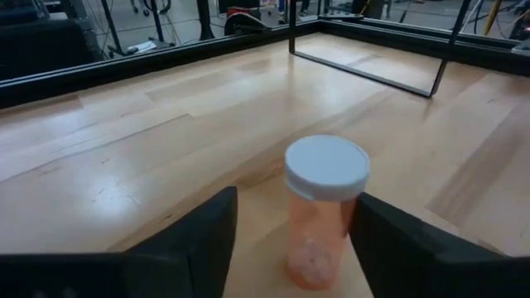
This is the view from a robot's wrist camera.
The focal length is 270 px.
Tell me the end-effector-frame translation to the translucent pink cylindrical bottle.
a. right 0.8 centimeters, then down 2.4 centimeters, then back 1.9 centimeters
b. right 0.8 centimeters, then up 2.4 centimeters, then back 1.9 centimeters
b. right 0.8 centimeters, then up 2.4 centimeters, then back 1.9 centimeters
